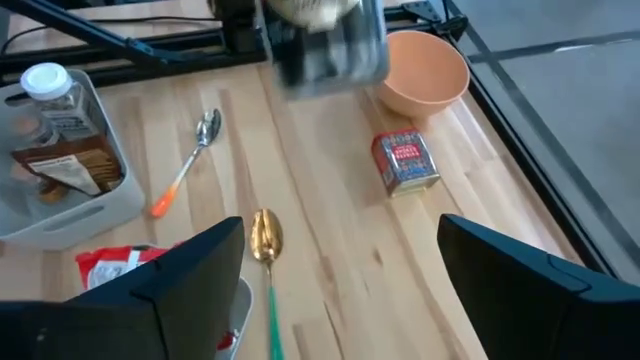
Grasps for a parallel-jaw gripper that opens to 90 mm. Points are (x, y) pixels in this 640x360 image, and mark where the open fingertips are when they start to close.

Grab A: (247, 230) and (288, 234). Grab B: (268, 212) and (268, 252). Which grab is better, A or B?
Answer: A

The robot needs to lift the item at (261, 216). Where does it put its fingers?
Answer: [[244, 238], [291, 237]]

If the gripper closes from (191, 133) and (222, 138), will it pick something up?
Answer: Yes

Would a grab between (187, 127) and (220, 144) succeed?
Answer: Yes

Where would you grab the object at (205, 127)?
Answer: [[192, 117], [224, 145]]

